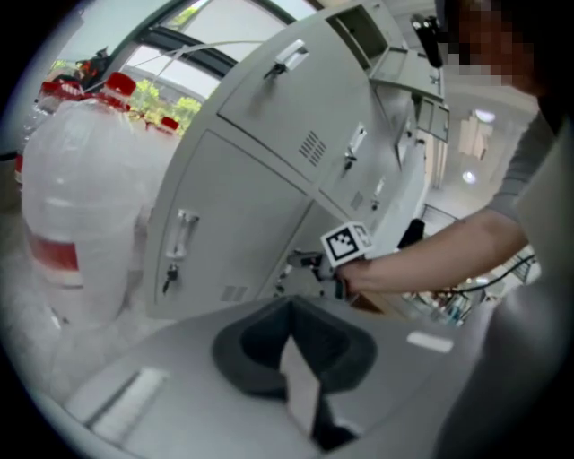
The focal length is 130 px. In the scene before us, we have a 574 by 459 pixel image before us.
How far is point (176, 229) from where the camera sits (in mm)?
215

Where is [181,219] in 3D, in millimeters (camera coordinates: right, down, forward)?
(-199, -20, 214)

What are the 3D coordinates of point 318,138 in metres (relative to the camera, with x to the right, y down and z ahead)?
(0.074, -0.221, 0.286)

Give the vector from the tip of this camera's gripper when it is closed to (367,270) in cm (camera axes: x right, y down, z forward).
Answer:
(14.7, 2.7, 12.7)

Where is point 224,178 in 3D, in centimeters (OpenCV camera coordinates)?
(-11.8, -9.4, 22.8)

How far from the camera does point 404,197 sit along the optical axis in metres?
0.660

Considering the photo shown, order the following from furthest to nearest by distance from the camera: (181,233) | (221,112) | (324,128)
(324,128) → (181,233) → (221,112)

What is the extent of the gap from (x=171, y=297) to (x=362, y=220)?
0.739m

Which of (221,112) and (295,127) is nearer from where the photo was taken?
(221,112)

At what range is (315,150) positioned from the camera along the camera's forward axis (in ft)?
0.970

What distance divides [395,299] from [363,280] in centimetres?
96.1

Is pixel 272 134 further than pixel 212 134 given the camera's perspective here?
Yes

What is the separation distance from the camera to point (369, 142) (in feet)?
1.250

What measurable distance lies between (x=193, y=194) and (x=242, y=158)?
0.113 m

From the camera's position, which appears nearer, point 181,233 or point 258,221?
point 181,233

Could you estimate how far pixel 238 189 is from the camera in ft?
0.820

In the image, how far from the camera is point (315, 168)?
32.0 cm

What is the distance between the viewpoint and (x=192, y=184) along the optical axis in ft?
0.661

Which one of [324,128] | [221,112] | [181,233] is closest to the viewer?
[221,112]

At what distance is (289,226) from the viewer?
14.11 inches

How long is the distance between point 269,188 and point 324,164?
0.165 metres

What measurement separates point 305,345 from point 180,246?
0.920 feet

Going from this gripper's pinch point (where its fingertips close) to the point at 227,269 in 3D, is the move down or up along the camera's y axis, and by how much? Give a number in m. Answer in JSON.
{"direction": "down", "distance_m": 0.046}

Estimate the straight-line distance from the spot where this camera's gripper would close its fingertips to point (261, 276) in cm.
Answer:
30.4

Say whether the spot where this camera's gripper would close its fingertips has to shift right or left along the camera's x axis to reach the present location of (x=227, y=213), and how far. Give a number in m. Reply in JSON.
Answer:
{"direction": "left", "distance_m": 0.131}

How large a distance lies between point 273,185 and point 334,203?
8.87 inches

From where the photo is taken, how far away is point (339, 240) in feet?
0.802
